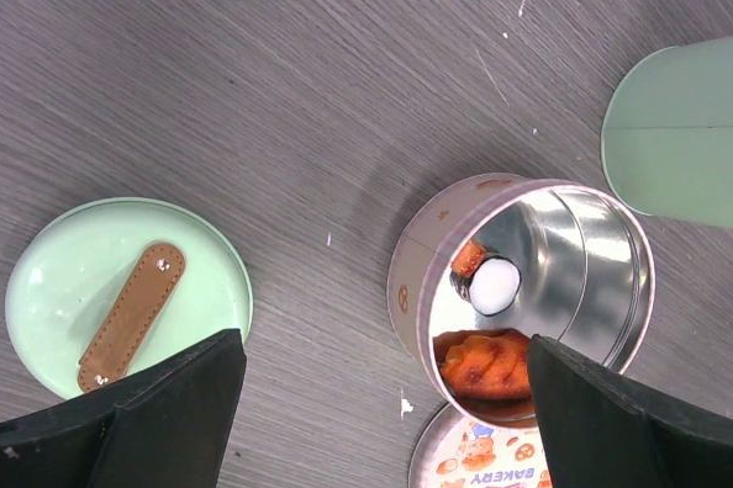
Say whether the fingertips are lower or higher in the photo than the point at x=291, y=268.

In the photo, the fingertips appear lower than the point at x=291, y=268.

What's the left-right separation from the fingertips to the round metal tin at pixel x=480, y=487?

I'd say 0.064 m right.

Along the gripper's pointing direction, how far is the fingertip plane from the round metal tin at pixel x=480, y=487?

0.023 m along the approach axis.

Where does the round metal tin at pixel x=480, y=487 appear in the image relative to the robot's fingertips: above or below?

In the image, the round metal tin at pixel x=480, y=487 is below the robot's fingertips.

